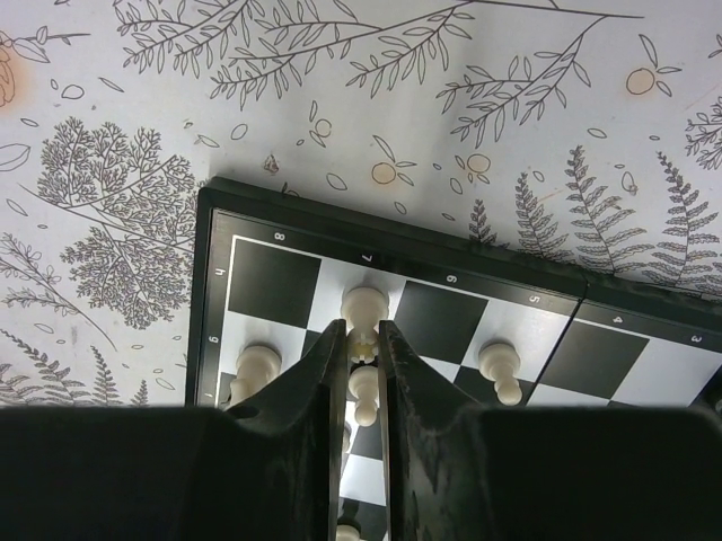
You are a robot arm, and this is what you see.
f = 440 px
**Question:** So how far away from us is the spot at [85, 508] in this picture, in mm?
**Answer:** Seen from the camera, the spot at [85, 508] lies at a depth of 30 mm.

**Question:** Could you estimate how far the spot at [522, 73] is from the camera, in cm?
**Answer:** The camera is separated from the spot at [522, 73] by 14.2 cm.

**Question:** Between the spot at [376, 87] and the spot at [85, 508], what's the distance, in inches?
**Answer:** Between the spot at [376, 87] and the spot at [85, 508], the distance is 5.6 in.

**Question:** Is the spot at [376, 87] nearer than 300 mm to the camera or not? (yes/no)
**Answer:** Yes.

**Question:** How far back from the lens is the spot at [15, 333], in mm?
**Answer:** The distance between the lens and the spot at [15, 333] is 206 mm.

